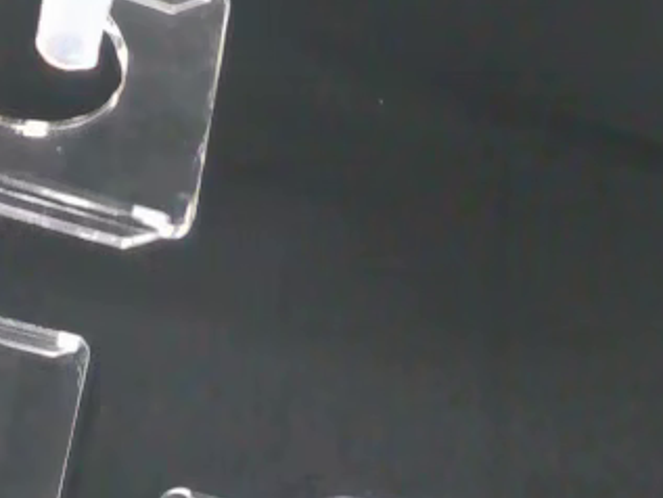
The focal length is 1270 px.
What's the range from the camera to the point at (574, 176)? roughly 59.3 centimeters
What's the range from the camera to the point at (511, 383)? roughly 51.1 centimeters
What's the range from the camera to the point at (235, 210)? roughly 51.1 centimeters
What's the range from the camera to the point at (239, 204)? roughly 51.4 centimeters
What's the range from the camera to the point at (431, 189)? roughly 55.7 centimeters
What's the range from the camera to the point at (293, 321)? roughly 49.0 centimeters
